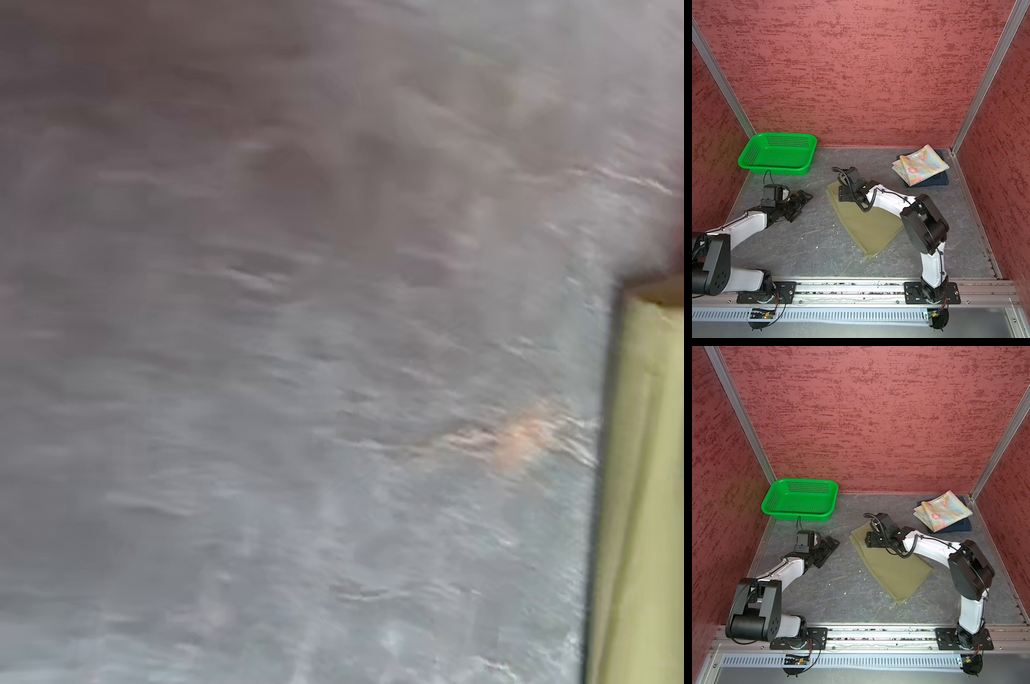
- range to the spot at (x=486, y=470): 6.8 inches.
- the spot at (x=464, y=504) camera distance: 6.7 inches.
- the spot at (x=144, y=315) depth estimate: 5.0 inches.
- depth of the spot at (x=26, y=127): 4.6 inches.
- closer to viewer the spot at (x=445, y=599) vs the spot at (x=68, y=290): The spot at (x=68, y=290).
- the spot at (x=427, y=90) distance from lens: 6.2 inches.
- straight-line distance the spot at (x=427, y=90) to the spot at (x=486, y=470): 2.7 inches.
